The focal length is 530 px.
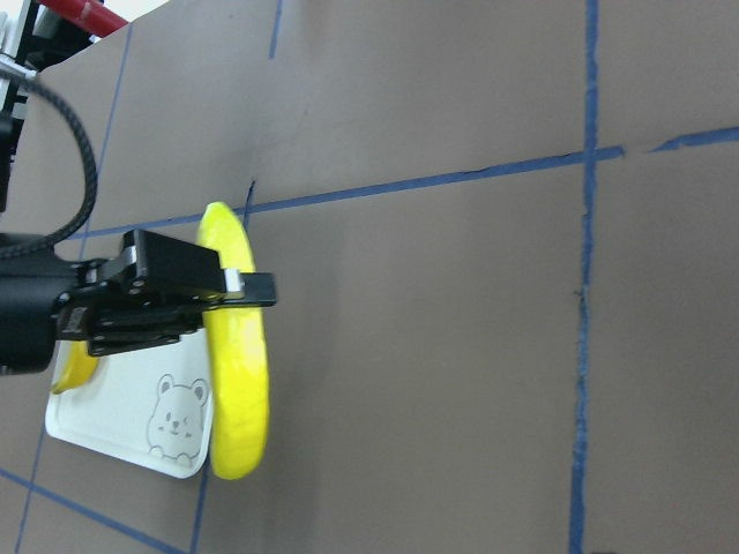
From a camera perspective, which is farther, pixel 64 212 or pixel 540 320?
pixel 64 212

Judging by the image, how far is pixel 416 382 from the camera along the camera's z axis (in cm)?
46.8

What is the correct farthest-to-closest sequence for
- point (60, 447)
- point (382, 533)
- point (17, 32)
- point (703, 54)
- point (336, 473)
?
point (17, 32)
point (60, 447)
point (336, 473)
point (382, 533)
point (703, 54)

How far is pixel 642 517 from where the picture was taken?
349 mm

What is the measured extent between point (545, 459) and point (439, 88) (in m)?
0.350

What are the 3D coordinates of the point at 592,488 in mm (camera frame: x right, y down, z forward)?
(154, 148, 369)

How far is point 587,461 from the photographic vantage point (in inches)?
14.76

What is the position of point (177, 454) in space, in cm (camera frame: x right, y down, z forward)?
(-22.8, 21.1, 63.0)

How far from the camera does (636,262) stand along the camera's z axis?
38.4 cm

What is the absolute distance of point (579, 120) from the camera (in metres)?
0.433

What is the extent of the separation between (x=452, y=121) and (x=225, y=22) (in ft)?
1.502

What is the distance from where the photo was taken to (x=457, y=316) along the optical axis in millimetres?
458

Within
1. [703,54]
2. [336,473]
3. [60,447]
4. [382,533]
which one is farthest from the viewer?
[60,447]

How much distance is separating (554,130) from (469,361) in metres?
0.204

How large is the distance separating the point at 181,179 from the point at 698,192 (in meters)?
0.633

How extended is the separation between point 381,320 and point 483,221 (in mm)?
131

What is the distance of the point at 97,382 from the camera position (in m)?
0.763

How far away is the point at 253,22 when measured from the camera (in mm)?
737

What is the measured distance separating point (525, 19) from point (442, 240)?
0.214 m

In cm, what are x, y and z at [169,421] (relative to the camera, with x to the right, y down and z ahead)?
(-24.6, 17.9, 65.1)

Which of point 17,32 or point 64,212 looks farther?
point 17,32

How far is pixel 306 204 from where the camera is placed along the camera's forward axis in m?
0.597

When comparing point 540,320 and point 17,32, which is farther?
point 17,32
